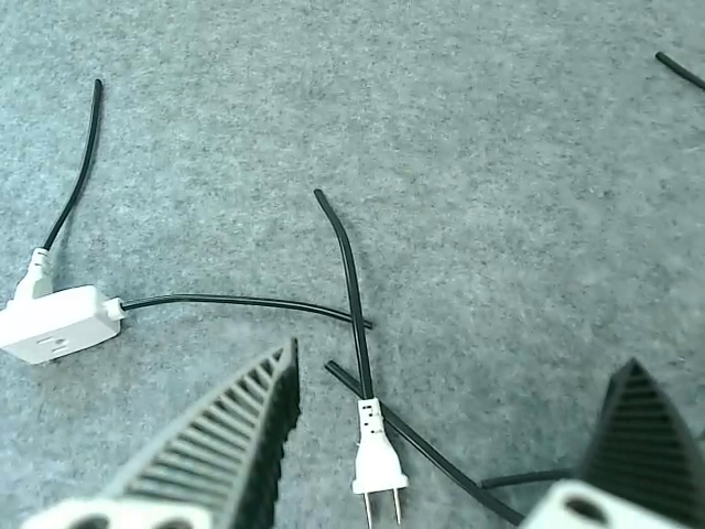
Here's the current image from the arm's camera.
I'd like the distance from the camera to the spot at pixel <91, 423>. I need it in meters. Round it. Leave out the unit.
0.24
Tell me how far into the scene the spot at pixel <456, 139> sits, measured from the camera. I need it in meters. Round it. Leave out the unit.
0.29
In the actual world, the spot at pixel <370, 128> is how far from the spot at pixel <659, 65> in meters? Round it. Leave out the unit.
0.18
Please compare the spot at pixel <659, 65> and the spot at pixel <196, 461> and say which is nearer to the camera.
spot at pixel <196, 461>
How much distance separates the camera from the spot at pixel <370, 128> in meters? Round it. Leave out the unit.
0.30
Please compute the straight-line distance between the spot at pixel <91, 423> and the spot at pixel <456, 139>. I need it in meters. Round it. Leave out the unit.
0.24
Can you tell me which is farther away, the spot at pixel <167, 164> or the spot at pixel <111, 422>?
spot at pixel <167, 164>
